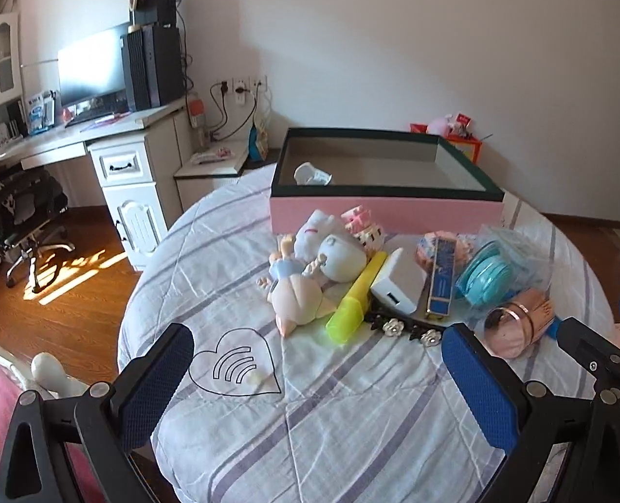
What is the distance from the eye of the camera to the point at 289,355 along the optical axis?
20.9 centimetres

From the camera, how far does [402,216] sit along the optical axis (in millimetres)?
321

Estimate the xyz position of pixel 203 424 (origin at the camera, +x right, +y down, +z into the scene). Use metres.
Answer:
(-0.070, 0.114, 0.164)

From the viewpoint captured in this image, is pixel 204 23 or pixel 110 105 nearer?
pixel 204 23

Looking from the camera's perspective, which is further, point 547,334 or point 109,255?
point 109,255

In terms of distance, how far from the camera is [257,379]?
0.630 feet

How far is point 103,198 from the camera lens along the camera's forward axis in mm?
1712

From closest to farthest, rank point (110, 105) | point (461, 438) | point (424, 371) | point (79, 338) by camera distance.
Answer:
point (461, 438) < point (424, 371) < point (79, 338) < point (110, 105)

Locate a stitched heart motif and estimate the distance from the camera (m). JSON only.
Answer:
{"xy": [235, 364], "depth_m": 0.202}

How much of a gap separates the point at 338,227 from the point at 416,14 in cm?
144.0

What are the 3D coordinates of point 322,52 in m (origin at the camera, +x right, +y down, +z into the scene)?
(0.055, -0.941, 1.193)

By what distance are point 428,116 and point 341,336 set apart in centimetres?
149.6

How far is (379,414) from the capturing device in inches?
6.69

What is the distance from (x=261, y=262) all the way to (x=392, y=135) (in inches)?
13.79

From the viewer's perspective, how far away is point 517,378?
2.57 inches

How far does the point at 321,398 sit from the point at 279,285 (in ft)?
0.299

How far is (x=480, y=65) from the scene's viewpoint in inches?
45.59

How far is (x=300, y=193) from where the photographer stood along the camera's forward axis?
1.015ft
